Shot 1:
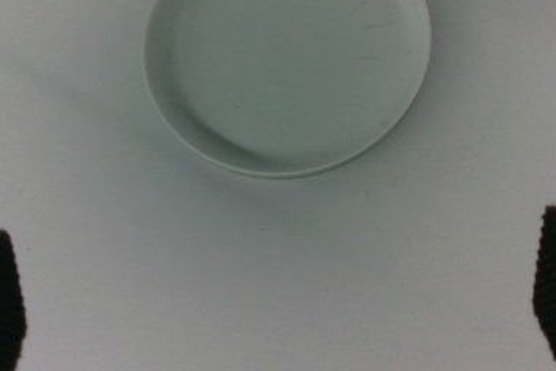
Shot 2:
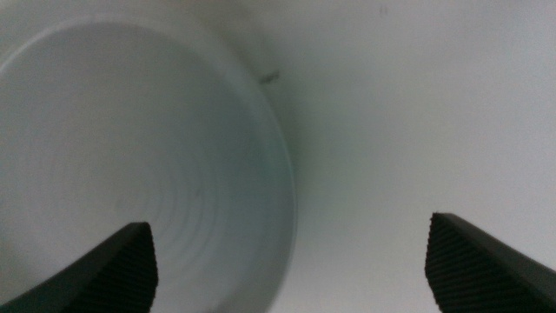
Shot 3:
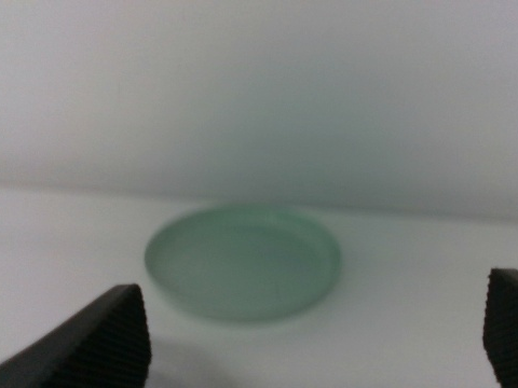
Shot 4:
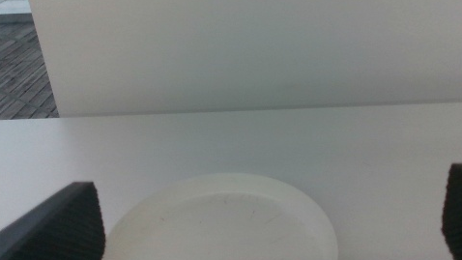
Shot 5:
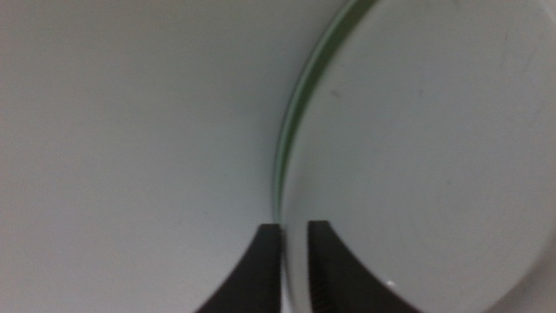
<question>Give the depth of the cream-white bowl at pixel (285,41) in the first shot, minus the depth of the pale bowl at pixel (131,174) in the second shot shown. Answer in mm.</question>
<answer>247 mm.</answer>
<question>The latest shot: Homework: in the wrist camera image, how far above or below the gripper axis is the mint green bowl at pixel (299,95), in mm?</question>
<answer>38 mm up.</answer>
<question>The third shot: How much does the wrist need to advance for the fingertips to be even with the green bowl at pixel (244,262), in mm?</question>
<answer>332 mm.</answer>
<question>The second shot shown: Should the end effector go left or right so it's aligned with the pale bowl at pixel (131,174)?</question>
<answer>Left.</answer>
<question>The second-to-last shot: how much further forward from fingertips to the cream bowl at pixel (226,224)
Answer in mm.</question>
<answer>217 mm.</answer>
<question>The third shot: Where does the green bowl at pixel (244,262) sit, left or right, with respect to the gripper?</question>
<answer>Left.</answer>
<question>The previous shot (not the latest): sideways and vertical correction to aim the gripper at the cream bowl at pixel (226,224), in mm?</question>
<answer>29 mm to the left / 174 mm down.</answer>
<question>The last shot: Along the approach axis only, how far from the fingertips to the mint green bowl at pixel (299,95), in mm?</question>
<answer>45 mm.</answer>
